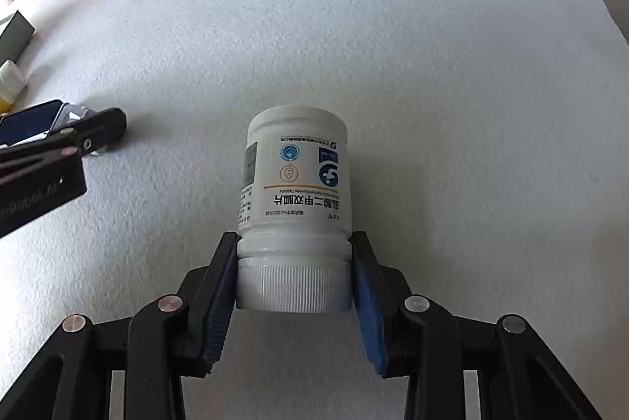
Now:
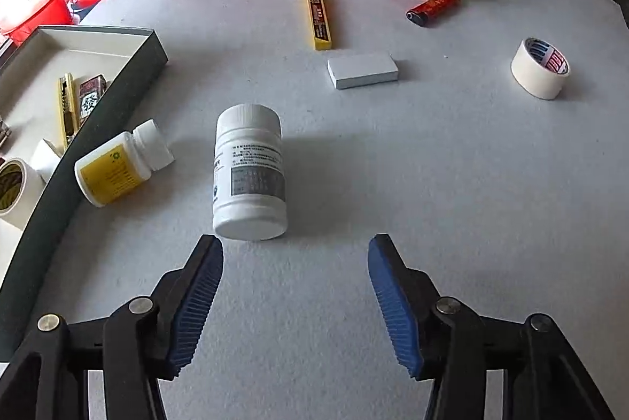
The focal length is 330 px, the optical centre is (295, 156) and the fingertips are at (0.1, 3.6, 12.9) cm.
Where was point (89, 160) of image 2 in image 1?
out of view
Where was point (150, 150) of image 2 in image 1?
[8, 80]
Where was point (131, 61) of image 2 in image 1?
[3, 35]
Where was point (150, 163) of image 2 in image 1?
[10, 90]
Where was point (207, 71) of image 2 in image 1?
[56, 26]
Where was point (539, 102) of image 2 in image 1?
out of view
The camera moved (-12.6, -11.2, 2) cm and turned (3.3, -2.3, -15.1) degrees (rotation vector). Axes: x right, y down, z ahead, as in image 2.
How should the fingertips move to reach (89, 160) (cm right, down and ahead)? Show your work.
Match in image 1: out of view, so can't triangulate
Depth by eye ~ 17.7 cm
Right of the camera ~ -12.9 cm
Down from the camera ~ 0.2 cm
Offset = (right, down, depth) - fingertips = (-12.9, 0.2, 17.7) - (0.1, 3.6, 12.9) = (-13.0, -3.4, 4.8) cm
If I closed now, would that point be between the fingertips? no
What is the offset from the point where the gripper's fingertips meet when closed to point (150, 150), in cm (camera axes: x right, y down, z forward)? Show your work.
Match in image 1: (8, 80)
Lens distortion: too large to triangulate
Depth by eye ~ 18.6 cm
Right of the camera ~ -8.7 cm
Down from the camera ~ -0.4 cm
Offset = (right, down, depth) - fingertips = (-8.7, -0.4, 18.6) - (0.1, 3.6, 12.9) = (-8.8, -4.0, 5.7) cm
If I closed now, would that point be between the fingertips? no
